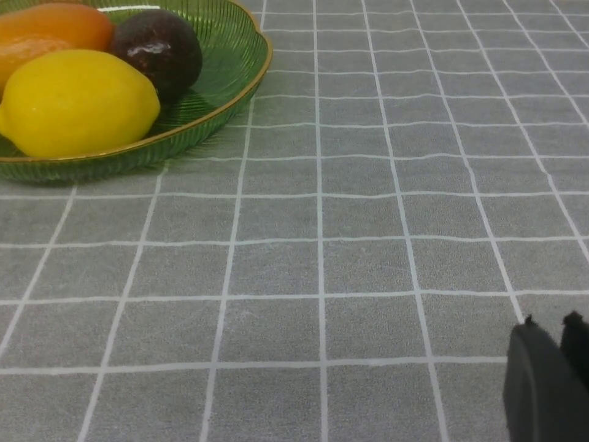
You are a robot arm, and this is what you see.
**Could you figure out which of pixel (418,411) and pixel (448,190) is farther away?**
I think pixel (448,190).

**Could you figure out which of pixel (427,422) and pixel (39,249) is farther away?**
I think pixel (39,249).

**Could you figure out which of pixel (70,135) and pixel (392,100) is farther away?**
I think pixel (392,100).

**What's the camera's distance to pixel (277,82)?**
443 mm.

